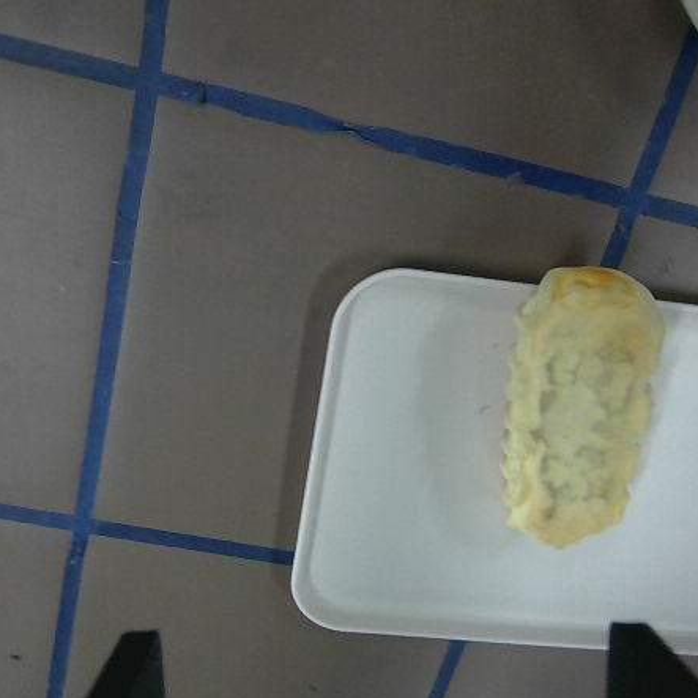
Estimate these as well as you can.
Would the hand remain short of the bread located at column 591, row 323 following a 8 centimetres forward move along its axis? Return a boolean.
True
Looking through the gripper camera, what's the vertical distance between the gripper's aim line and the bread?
6.3 centimetres up in the tool frame.
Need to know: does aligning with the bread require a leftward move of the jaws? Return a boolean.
False
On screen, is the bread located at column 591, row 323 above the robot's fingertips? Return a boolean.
True.
